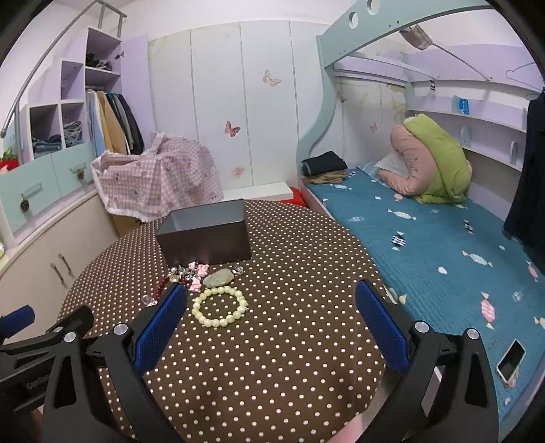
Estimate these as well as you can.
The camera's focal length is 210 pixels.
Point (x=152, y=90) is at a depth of 1.253 meters.
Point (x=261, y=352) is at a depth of 0.186 meters.
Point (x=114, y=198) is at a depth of 0.912 meters.
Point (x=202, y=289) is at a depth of 0.278 meters.
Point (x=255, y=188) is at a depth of 1.674 meters.
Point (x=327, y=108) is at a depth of 1.474 meters.
